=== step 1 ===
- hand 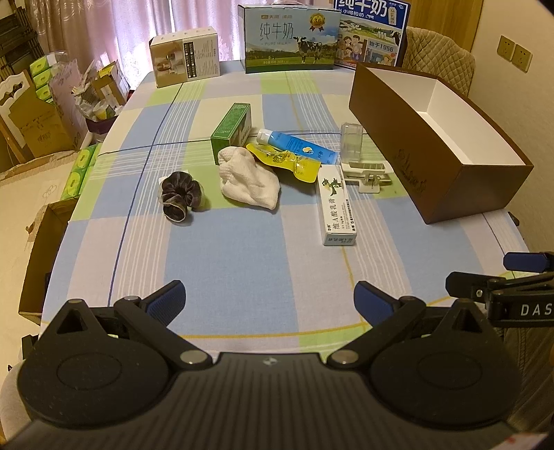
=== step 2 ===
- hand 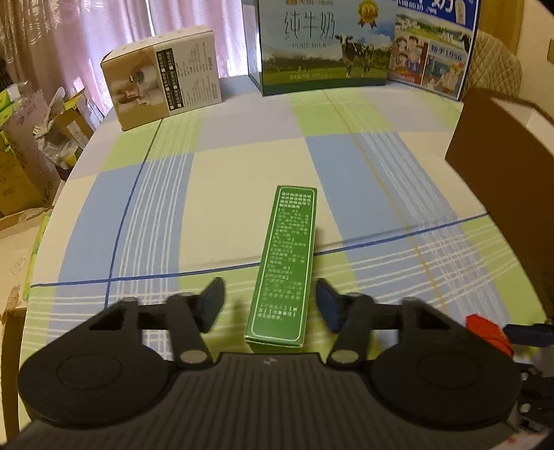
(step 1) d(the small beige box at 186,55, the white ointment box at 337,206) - 0.549 meters
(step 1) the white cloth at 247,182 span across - 0.085 meters
